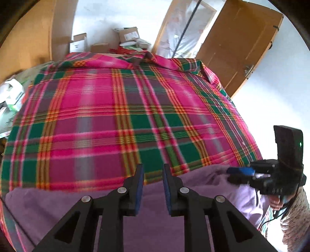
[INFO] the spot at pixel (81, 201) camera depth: 6 centimeters
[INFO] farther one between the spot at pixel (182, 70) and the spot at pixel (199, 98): the spot at pixel (182, 70)
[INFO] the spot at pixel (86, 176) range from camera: 14 centimeters
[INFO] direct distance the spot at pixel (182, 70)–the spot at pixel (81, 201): 52 centimeters
